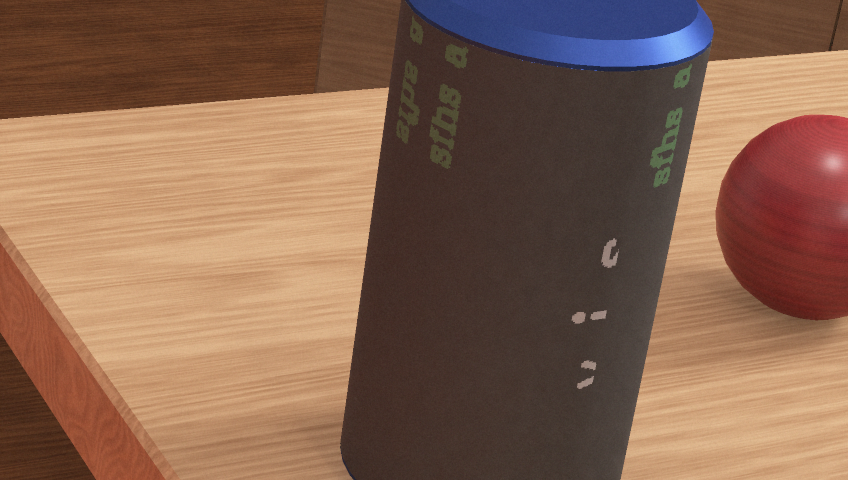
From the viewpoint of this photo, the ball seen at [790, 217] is twenty-two inches away.
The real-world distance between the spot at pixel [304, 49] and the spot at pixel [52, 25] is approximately fourteen inches.
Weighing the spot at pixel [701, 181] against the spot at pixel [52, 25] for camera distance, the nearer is the spot at pixel [701, 181].
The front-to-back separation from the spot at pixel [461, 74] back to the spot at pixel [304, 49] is one hundred three inches.
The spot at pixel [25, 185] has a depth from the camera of twenty-four inches.
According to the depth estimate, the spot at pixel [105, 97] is one hundred ten inches from the camera.
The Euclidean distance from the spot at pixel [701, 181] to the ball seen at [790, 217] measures four inches.
